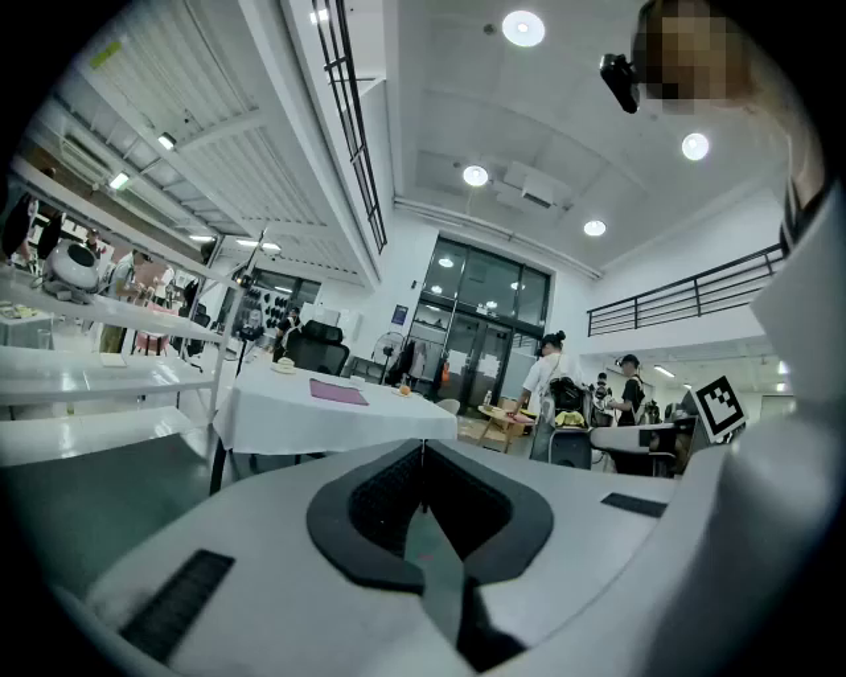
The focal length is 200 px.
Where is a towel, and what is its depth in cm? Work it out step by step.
Location: (340, 393)
Endpoints: (309, 387), (365, 399)
Size in the image = √((365 − 309)² + (399 − 387)²) = 57 px
Physical size ≈ 29.1 cm
Depth = focal length × physical size ÷ size in the image = 200 × 29.1 ÷ 57 = 102.1 cm
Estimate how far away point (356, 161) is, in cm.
224.4
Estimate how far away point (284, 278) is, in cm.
457.2
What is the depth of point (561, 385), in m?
1.34
